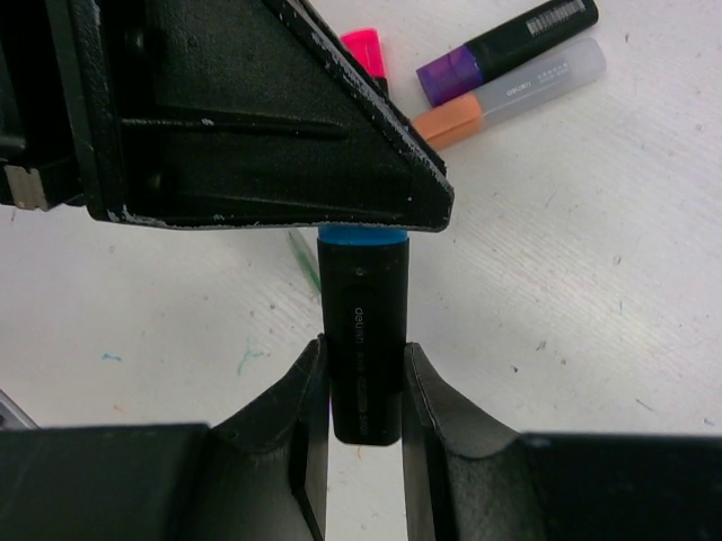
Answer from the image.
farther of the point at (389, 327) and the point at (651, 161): point at (651, 161)
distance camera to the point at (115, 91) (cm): 8.7
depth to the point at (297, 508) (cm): 6.9
